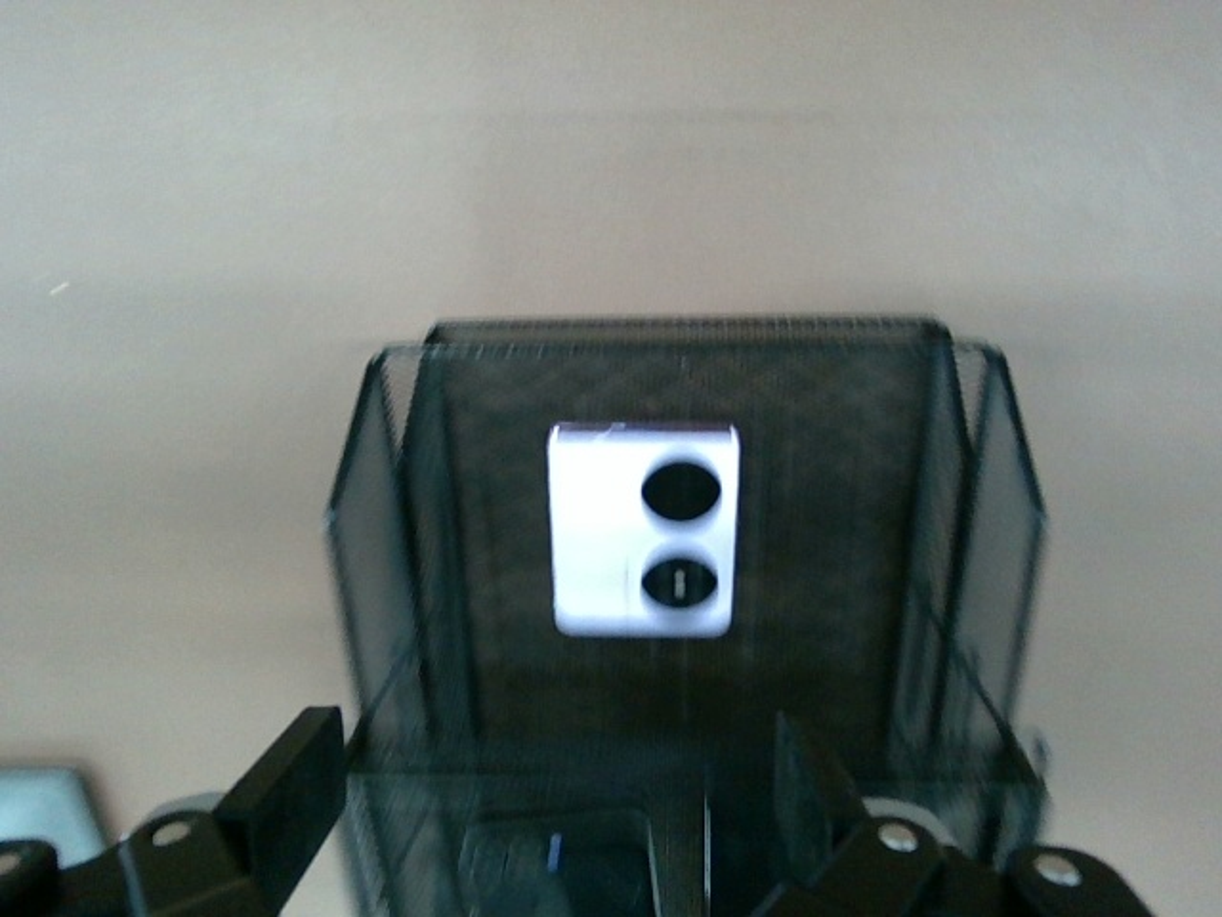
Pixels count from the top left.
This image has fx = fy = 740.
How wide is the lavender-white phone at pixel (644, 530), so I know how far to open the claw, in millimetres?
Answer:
95 millimetres
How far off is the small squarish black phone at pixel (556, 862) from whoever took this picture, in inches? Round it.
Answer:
11 inches
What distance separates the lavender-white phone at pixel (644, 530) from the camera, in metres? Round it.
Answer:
0.38 metres
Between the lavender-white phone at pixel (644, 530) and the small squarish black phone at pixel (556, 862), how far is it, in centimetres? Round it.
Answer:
16 centimetres
